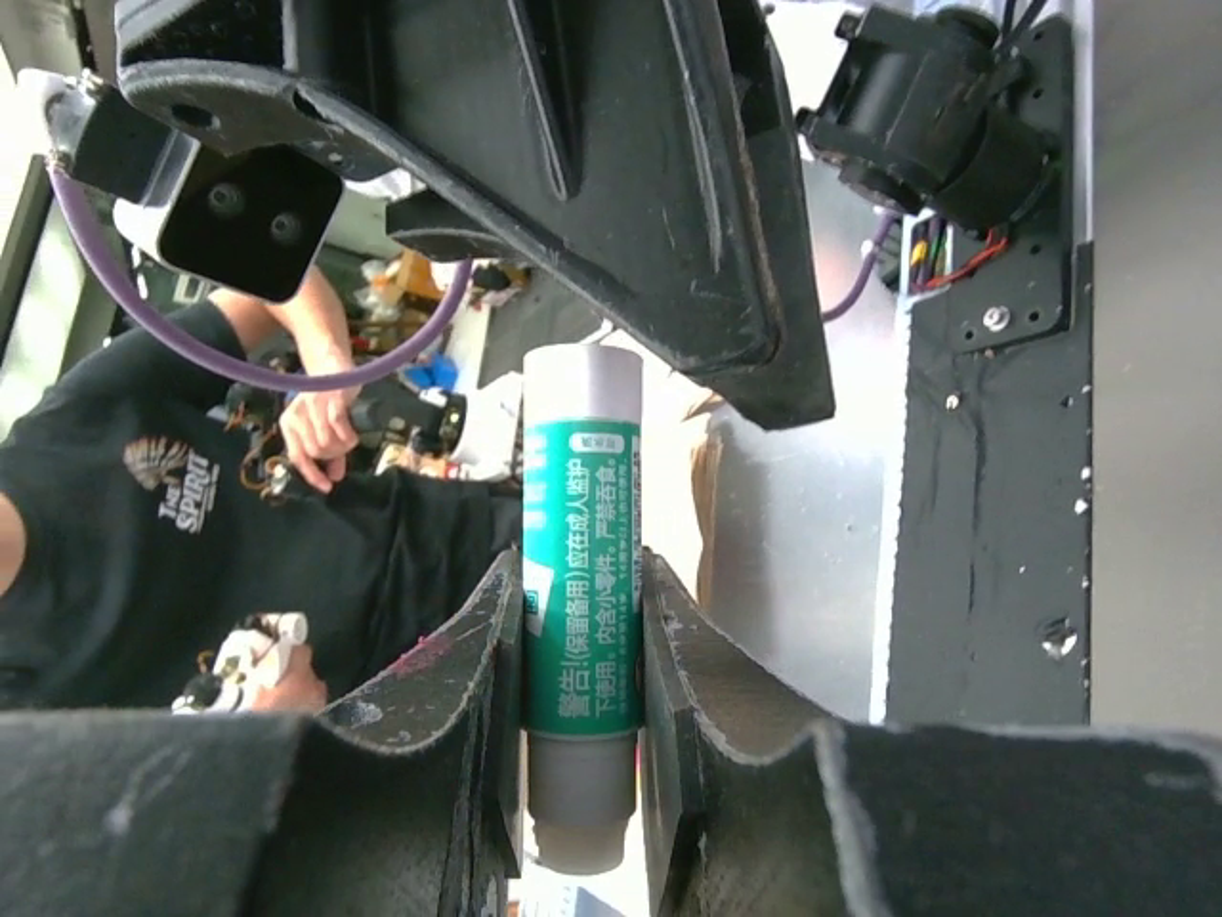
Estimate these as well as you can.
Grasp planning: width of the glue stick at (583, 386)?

1.8 centimetres.

